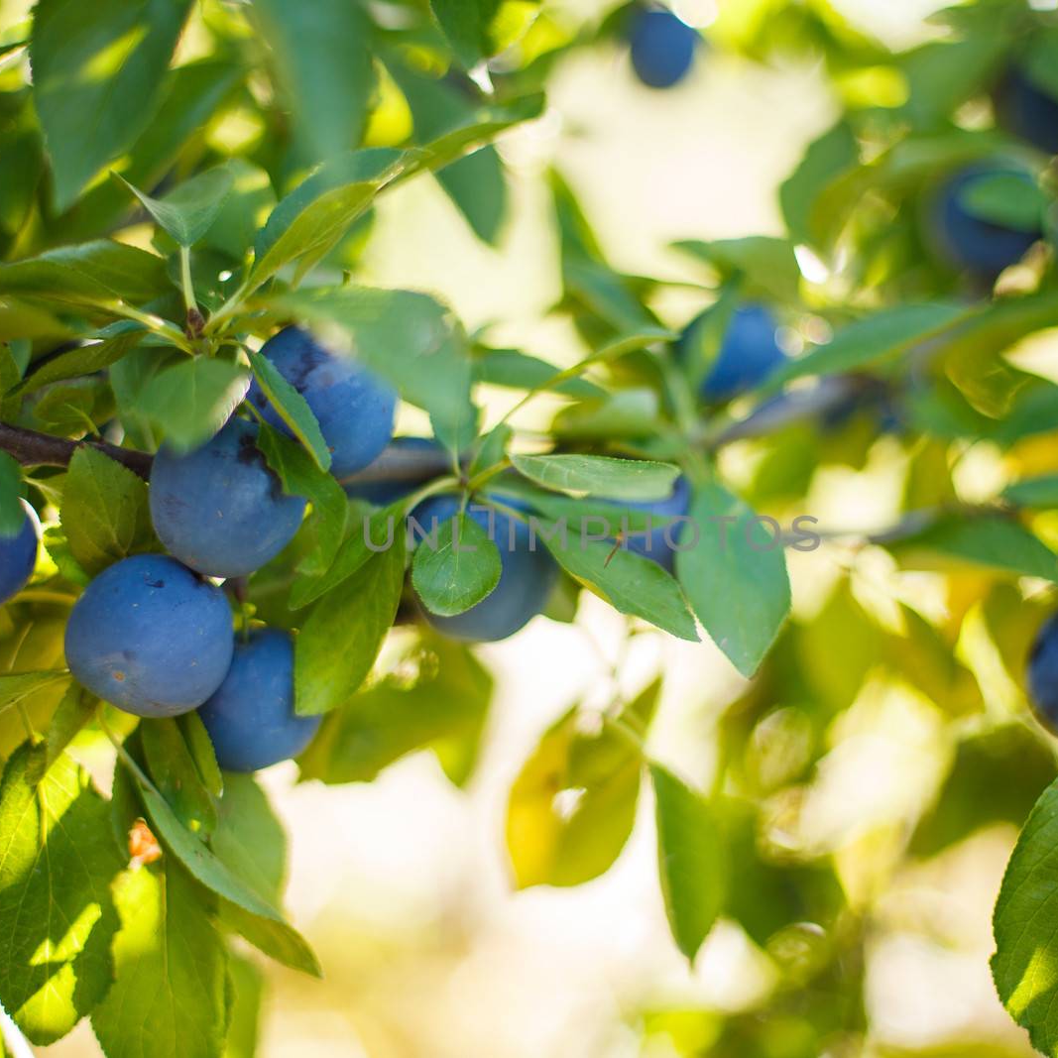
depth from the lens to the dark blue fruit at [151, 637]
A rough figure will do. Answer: 25 cm
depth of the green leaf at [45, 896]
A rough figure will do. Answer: 25 cm
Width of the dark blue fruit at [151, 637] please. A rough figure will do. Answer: 3 cm
